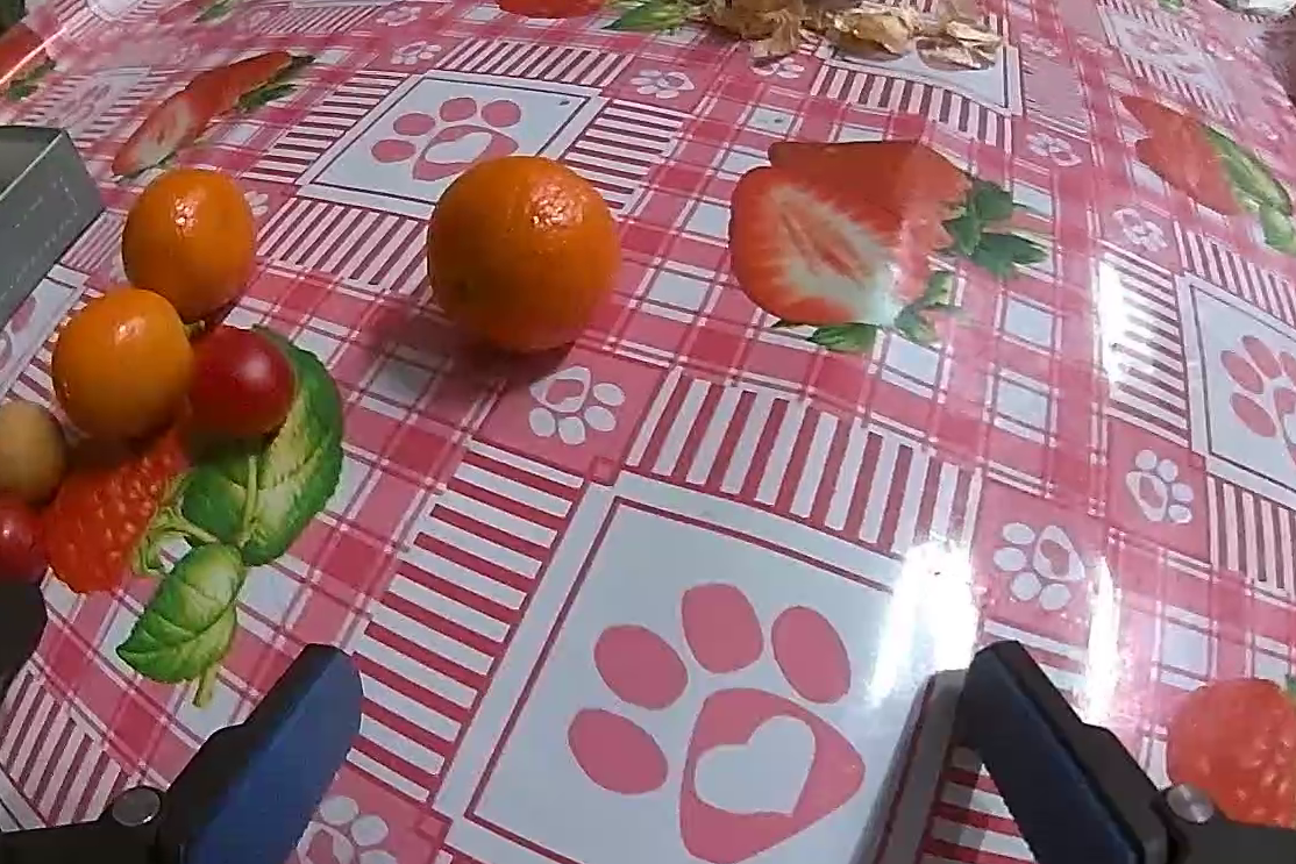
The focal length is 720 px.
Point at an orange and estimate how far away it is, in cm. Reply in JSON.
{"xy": [518, 241], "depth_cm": 12.1}
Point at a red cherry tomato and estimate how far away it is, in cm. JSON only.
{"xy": [241, 393], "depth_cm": 12.6}
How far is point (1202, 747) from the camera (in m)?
0.100
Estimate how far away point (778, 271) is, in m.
0.160
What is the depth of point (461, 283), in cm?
12.6
